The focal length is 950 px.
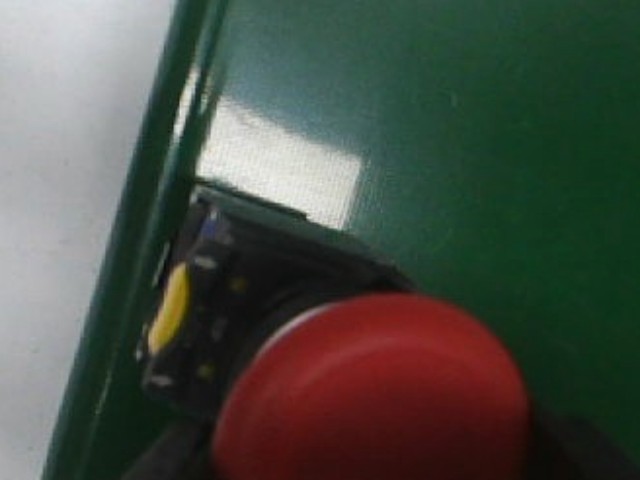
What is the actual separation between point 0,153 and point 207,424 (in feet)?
0.500

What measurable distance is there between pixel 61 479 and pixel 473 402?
0.111 metres

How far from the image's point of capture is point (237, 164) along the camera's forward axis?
19.5cm

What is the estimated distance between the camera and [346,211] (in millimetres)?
201

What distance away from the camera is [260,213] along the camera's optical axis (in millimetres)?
156

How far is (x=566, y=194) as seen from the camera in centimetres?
21.2

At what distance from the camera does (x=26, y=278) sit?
0.256m

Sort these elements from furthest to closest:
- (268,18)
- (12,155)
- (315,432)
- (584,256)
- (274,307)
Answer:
(12,155) > (584,256) > (268,18) > (274,307) > (315,432)

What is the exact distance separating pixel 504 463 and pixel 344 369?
25 millimetres

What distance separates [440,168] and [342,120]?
0.024 metres

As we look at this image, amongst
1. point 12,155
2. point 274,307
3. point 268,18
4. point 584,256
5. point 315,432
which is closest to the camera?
point 315,432

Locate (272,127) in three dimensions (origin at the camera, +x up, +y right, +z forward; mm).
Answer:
(23, -10, 195)

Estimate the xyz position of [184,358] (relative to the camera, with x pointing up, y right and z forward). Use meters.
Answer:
(-0.018, -0.021, 0.148)

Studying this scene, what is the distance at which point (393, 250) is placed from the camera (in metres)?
0.205

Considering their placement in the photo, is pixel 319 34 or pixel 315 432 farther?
pixel 319 34

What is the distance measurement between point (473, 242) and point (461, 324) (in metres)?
0.091

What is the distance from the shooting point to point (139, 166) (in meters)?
0.197

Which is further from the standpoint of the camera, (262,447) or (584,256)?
(584,256)

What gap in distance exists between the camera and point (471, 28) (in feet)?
0.663

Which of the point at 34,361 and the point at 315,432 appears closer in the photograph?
the point at 315,432

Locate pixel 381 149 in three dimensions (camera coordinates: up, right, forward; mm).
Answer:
(19, 13, 201)

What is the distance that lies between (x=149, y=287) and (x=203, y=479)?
89mm

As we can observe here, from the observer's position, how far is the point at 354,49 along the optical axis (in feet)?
0.647
